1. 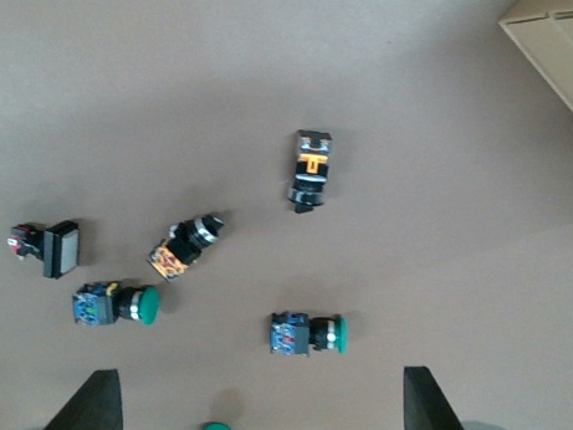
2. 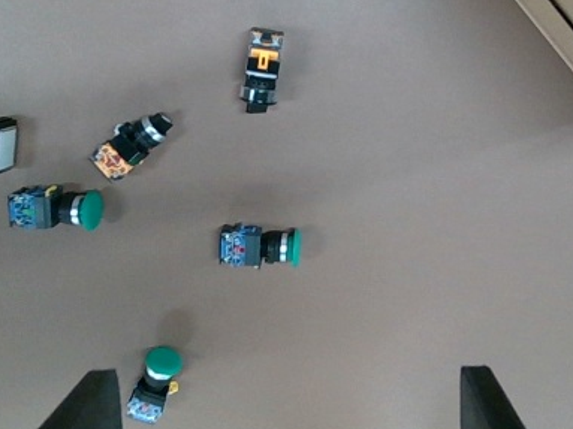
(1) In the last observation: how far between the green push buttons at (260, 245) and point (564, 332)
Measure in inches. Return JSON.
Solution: {"value_in": 14.0}
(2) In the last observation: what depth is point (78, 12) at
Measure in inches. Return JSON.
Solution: {"value_in": 20.6}
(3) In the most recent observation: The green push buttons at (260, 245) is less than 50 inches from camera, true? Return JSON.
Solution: {"value": true}
